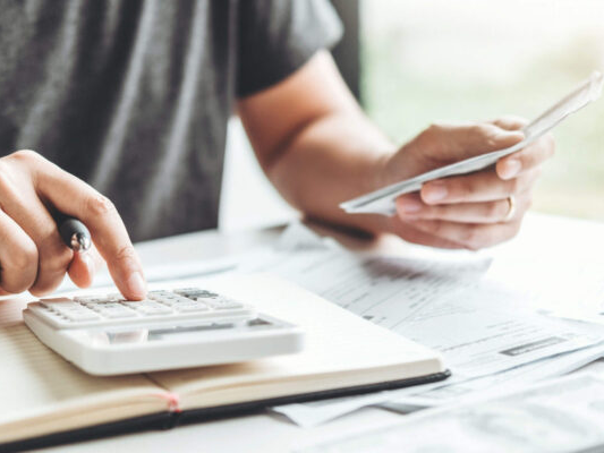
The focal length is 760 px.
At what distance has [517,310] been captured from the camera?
1.99 ft

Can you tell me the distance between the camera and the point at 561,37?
3420 millimetres

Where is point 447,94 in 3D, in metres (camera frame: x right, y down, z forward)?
(0.71, -0.65, 3.75)

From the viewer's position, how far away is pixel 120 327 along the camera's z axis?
1.45 feet

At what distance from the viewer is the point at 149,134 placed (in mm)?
1156

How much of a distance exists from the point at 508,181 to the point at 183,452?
48 cm

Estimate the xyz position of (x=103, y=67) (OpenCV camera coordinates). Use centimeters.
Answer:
(-29, -23, 110)

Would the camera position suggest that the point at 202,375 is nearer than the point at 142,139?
Yes

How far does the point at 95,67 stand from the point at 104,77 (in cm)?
2

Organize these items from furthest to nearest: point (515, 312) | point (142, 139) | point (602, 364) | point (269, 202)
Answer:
point (269, 202), point (142, 139), point (515, 312), point (602, 364)

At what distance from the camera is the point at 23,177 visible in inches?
21.6

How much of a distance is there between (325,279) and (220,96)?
1.94 ft

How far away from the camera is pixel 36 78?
1.03m

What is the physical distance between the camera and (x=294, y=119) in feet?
3.92

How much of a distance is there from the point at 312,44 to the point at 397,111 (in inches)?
102

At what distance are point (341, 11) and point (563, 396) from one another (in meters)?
1.55

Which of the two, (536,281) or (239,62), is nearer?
(536,281)

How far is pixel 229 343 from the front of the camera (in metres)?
0.41

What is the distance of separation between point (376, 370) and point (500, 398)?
70 millimetres

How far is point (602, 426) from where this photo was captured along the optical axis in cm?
37

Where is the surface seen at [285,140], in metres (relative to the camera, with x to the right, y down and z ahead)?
(-0.03, -0.14, 1.20)

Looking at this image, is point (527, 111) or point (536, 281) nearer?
point (536, 281)

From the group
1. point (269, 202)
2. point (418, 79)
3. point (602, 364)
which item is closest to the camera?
point (602, 364)
